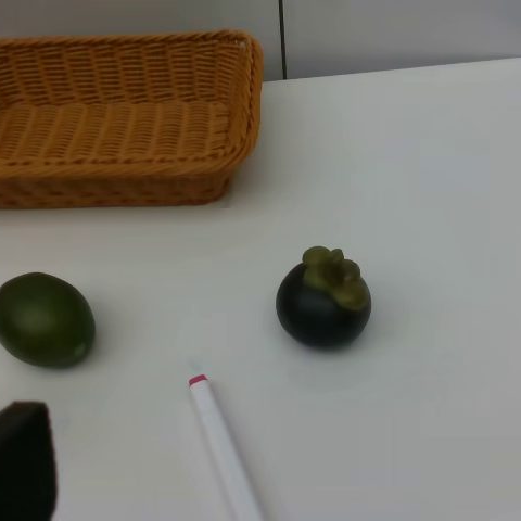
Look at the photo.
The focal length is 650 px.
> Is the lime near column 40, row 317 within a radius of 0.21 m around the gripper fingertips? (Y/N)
N
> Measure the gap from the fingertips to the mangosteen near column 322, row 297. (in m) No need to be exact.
about 0.28 m
